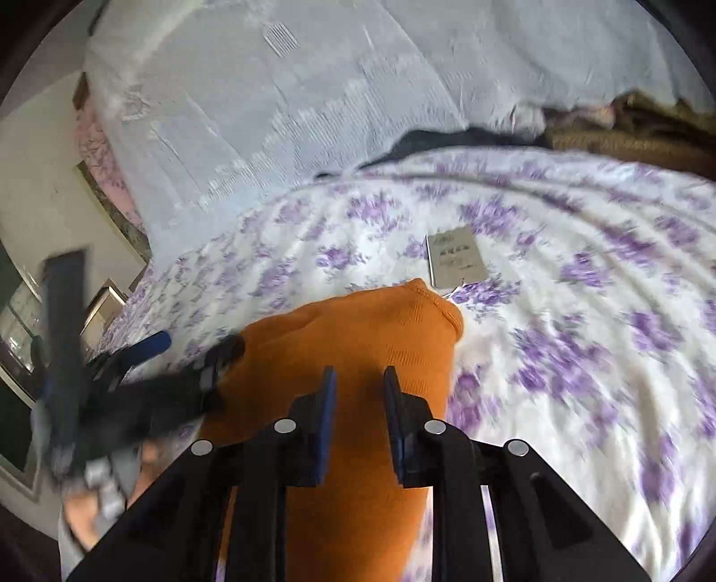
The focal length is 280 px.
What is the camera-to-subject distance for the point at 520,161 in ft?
0.865

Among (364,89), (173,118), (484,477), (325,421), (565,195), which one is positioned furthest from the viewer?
(173,118)

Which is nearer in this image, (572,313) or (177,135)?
(572,313)

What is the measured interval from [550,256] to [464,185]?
0.520 ft

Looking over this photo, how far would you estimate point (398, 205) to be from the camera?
0.343m

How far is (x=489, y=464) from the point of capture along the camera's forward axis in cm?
6.5

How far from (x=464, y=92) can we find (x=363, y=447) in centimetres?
52.9

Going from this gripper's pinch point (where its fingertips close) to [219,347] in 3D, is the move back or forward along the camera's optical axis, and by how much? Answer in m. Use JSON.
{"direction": "forward", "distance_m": 0.032}

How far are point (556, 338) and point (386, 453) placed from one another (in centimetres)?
14.6

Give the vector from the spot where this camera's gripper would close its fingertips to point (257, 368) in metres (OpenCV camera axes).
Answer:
(-0.059, 0.000, 0.018)

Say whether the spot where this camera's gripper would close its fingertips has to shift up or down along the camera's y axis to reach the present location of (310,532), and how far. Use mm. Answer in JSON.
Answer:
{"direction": "down", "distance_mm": 57}

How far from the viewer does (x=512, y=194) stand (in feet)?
0.862

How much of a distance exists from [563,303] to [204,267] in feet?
2.068

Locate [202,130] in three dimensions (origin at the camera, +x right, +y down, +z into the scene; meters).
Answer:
(-0.396, -0.440, 0.509)

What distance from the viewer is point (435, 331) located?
15.4cm

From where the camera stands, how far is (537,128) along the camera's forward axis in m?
0.336

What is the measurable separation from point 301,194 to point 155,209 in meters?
0.599

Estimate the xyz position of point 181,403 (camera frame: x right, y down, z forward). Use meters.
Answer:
(-0.087, 0.048, 0.108)

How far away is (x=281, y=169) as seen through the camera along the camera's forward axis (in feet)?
1.908

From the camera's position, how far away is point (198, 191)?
639mm

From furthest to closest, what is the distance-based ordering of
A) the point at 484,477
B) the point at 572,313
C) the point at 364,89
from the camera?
1. the point at 364,89
2. the point at 572,313
3. the point at 484,477

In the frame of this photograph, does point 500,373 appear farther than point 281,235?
No

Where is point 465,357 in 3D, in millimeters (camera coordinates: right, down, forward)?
(76, 38, 184)

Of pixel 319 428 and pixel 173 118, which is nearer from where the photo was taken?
pixel 319 428

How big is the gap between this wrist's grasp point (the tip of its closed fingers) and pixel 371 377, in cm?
0.5

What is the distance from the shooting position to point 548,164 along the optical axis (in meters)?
0.238

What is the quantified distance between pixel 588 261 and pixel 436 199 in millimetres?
201
